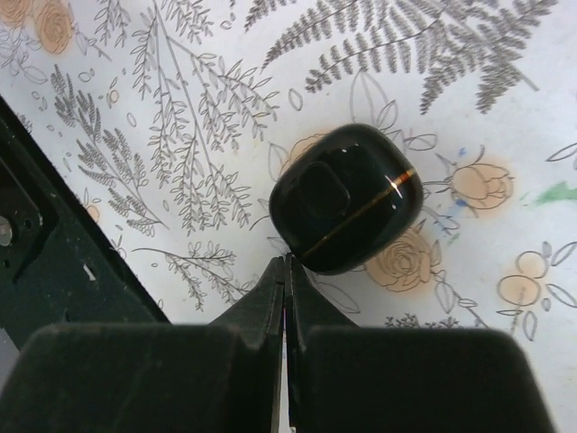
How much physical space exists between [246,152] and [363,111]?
0.175 feet

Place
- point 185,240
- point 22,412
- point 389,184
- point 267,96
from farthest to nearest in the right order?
point 185,240, point 267,96, point 389,184, point 22,412

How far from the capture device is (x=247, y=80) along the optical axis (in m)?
0.151

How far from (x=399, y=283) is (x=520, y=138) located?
6.6cm

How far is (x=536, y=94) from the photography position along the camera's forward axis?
11.3 cm

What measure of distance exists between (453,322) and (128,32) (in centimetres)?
19.6

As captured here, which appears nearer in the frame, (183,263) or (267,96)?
(267,96)

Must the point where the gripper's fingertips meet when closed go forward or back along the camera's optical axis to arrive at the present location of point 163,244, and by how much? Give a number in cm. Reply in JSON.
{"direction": "forward", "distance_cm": 3.4}

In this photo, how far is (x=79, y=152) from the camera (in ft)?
0.647

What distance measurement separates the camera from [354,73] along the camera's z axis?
13.4cm

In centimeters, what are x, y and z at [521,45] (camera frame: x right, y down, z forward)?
(7.5, -5.6, 11.3)

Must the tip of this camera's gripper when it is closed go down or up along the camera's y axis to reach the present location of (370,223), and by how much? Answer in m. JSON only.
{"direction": "up", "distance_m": 0.018}

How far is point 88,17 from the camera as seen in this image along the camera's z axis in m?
0.181

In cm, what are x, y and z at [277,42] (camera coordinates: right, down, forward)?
(-0.5, -7.3, 14.4)

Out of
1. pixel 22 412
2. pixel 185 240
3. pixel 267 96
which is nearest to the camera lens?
pixel 22 412

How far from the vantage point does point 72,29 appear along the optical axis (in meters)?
0.186

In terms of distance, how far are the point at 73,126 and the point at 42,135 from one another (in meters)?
0.027

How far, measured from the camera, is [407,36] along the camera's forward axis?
125mm

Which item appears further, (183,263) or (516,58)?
(183,263)

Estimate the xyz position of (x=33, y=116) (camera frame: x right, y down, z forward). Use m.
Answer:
(-0.152, -0.062, 0.208)

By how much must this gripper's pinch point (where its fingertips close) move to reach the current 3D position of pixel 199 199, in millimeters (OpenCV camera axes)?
(-41, -29, 21)

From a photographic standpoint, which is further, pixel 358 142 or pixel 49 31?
pixel 49 31

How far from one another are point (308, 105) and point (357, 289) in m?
0.077

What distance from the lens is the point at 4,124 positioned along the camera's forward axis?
22.5 cm

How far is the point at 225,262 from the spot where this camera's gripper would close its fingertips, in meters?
0.035

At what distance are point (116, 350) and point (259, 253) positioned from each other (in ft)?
0.423

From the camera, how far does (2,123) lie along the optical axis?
225 millimetres
